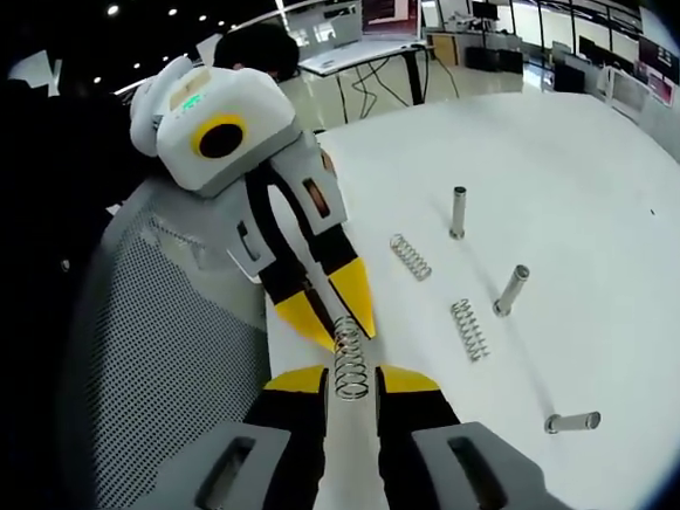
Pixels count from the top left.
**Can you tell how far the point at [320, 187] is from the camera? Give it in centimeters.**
14.0

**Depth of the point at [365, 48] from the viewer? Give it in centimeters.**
44.1

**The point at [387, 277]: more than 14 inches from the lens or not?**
No

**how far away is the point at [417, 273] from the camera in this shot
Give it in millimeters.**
221

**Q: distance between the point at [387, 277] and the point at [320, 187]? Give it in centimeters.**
12.2

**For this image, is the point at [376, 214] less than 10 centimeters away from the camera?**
No

